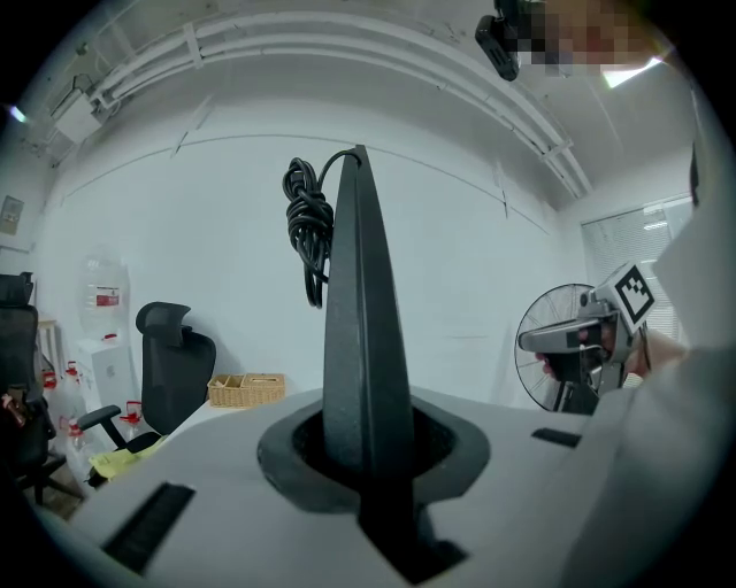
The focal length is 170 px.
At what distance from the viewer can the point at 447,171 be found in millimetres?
511

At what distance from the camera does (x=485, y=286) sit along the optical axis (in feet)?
1.846

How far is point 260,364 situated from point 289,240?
41.8 centimetres

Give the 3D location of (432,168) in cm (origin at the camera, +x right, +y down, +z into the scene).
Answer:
(22.5, -44.3, 50.7)

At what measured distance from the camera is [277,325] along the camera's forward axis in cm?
50.1

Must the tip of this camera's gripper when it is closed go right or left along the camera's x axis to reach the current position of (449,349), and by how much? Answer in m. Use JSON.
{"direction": "right", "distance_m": 0.275}

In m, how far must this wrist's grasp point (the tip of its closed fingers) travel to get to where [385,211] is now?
0.505

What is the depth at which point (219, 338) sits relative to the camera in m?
0.479

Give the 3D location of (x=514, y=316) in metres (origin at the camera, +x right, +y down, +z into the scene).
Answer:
(0.597, 0.089, 0.585)

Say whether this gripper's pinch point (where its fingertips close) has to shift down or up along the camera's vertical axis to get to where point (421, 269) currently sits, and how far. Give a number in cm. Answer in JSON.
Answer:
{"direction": "up", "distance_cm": 13.4}

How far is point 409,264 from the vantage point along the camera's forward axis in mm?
529

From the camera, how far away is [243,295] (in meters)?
0.480

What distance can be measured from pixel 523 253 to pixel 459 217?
1.131 feet

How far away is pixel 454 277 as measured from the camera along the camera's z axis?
0.548m

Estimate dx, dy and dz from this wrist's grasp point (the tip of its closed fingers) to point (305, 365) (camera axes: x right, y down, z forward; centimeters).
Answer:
(-21.3, 17.9, 41.3)

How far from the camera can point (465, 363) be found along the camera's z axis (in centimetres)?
57.3

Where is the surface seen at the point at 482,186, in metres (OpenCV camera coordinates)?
(0.433, -0.413, 0.528)

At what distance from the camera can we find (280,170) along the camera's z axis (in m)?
0.454

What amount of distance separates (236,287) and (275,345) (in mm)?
224

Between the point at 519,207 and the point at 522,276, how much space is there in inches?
11.58

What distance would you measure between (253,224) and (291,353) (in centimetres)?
42.8

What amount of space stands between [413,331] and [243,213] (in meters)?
0.676
